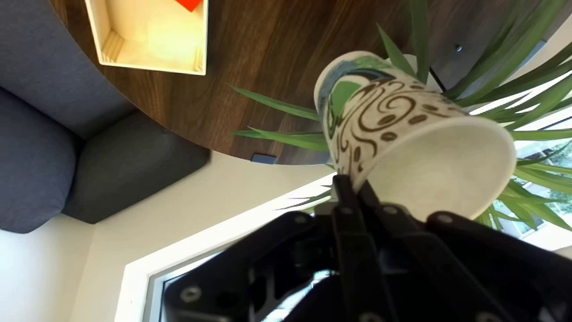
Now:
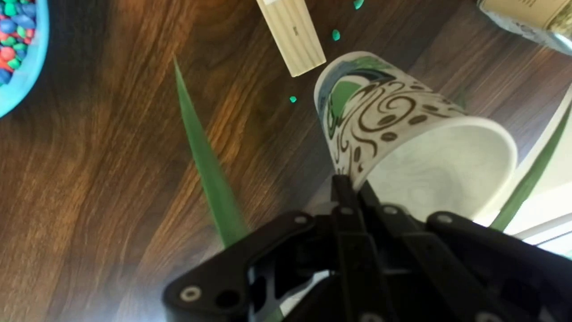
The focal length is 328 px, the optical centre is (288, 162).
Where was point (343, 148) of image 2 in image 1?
moved
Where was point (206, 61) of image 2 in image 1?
out of view
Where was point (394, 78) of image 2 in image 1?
moved
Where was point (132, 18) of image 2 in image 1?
out of view
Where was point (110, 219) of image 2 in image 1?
[285, 48]
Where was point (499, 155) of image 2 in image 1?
moved
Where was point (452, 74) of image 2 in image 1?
out of view
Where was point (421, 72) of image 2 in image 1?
out of view
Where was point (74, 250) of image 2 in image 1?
[261, 75]
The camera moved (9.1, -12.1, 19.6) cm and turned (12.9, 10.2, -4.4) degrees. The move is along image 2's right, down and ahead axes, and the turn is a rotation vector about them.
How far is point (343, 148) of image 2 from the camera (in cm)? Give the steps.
Match in image 1: it moved, so can't triangulate
Depth ~ 17.1 cm
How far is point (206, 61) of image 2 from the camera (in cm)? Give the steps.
Match in image 1: out of view, so can't triangulate
Depth ~ 25.4 cm
